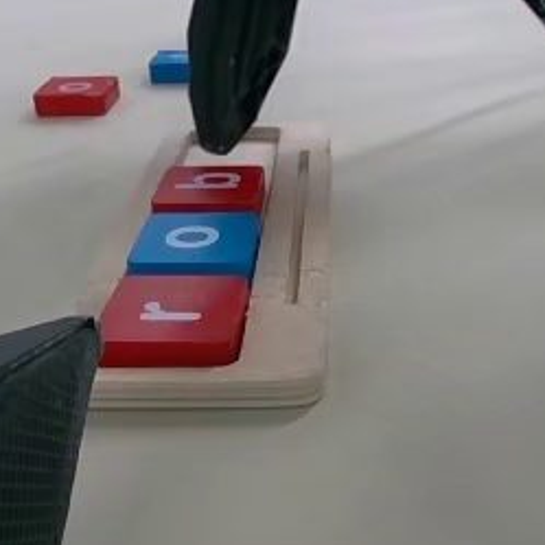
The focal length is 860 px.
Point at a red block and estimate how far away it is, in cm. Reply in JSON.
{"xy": [77, 93], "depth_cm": 35.9}
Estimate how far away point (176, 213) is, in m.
0.250
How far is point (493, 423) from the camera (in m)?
0.179
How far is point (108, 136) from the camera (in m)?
0.334
